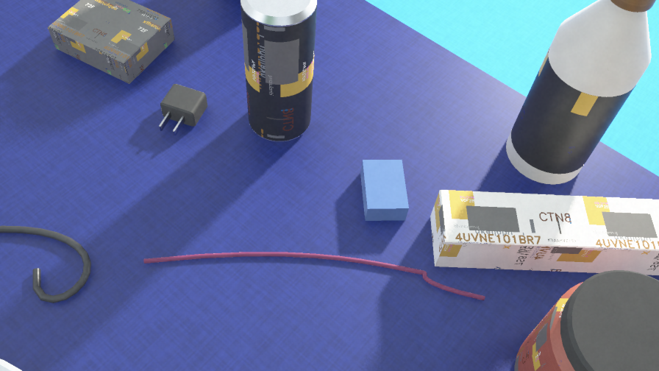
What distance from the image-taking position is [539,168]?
1.715ft

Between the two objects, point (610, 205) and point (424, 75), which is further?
point (424, 75)

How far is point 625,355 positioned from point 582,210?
14.5cm

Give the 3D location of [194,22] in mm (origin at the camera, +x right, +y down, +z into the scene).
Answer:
(-129, -156, 618)

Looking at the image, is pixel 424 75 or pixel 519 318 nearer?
pixel 519 318

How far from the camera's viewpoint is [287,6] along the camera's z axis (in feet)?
1.441

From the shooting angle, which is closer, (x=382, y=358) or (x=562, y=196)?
(x=382, y=358)

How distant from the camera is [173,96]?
0.540 m

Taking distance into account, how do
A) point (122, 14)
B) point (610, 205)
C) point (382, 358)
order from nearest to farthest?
point (382, 358), point (610, 205), point (122, 14)

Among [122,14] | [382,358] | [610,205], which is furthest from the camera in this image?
[122,14]

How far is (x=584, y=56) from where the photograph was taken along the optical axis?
1.419ft

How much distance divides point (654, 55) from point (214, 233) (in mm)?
1635

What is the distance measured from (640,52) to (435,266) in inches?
7.98

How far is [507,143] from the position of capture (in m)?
0.553

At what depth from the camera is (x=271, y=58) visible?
459mm

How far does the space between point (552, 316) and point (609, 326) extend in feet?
0.108

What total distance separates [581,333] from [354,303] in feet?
0.530

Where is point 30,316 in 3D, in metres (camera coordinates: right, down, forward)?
(-0.206, 0.090, 0.445)

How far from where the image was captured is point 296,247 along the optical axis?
48.7 cm

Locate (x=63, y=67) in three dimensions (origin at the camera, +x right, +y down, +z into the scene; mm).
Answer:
(-237, -105, 575)

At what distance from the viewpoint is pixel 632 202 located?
0.481 m

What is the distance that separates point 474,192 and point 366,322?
0.405ft

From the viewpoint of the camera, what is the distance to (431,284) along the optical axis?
0.475m
